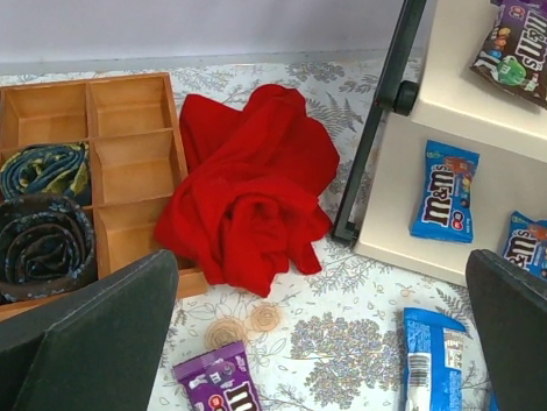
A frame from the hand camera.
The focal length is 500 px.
### So is the blue candy bag @ x=444, y=220 left of the fingers, or right of them?
Right

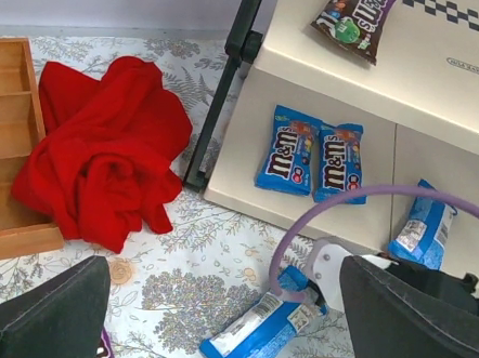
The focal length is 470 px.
### So is the blue glossy candy packet @ x=284, y=175 left of the fingers, or right of them?
Right

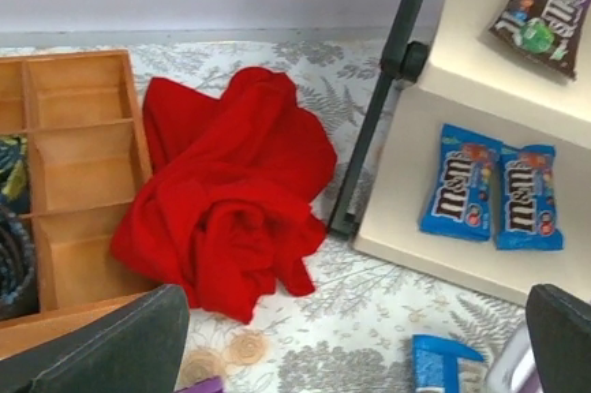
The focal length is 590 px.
### So is the blue candy bag @ x=456, y=216 left of the fingers, or right of them?
Right

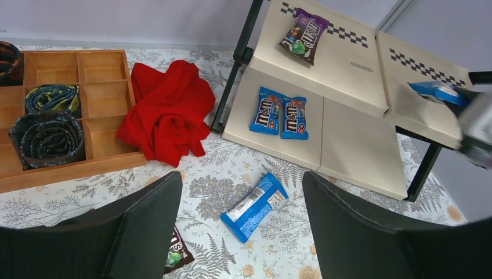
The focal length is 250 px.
### So is the overlapping blue bag @ x=263, y=125 left of the fingers, or right of them?
Right

